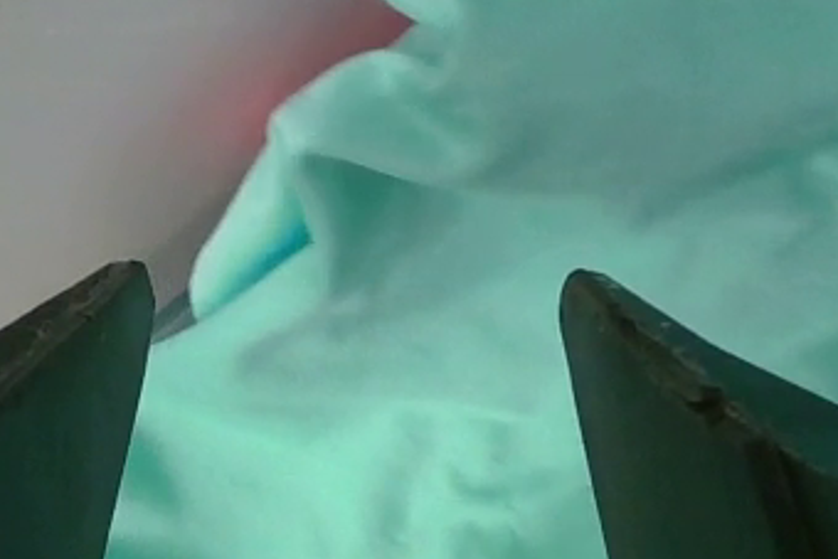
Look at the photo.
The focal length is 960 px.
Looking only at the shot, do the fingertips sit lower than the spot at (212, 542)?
No
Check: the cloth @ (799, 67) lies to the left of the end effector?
No
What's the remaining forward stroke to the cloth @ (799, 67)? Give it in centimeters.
3.2
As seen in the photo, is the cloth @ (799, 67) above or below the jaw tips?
Above
